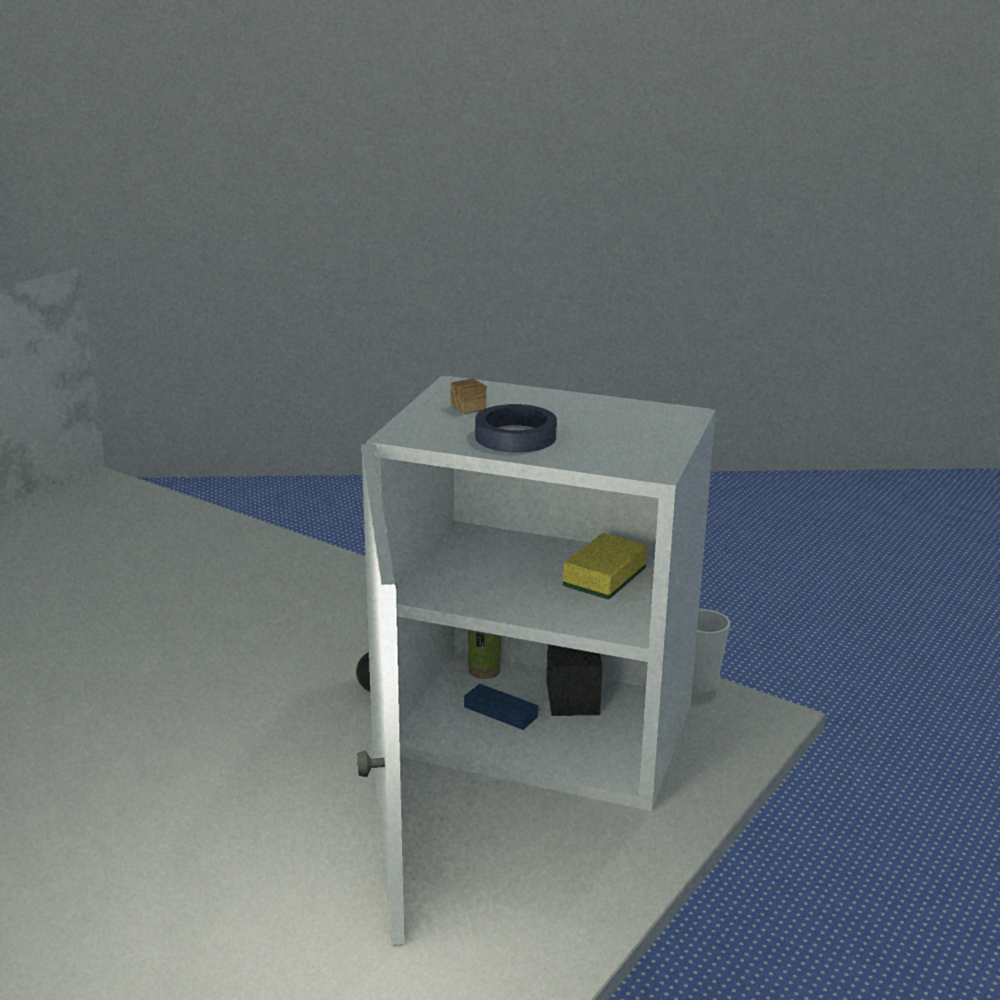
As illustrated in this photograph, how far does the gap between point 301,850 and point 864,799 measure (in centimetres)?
157.9

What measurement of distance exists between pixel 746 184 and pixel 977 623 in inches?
57.36

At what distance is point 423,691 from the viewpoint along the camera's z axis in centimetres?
187.6

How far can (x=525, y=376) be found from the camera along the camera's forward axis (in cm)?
419.2

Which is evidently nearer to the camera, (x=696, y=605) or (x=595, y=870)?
(x=595, y=870)

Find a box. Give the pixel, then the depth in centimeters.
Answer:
(573, 681), 181.2 centimeters

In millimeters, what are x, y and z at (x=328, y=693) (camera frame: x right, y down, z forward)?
(-248, 279, 1913)

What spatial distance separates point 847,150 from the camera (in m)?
3.944

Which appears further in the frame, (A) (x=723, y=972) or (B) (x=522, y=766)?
(A) (x=723, y=972)

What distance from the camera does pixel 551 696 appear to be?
1828 mm

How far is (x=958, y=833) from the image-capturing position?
8.858 ft

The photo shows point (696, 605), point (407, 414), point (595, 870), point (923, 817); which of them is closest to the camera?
point (595, 870)

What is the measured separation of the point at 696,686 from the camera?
6.307 feet

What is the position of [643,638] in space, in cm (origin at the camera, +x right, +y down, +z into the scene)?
(17.4, 16.8, 160.6)

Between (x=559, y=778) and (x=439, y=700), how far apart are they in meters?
0.240

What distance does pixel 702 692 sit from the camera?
1.925 meters

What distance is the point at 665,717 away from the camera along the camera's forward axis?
65.80 inches

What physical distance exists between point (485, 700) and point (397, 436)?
1.415 ft
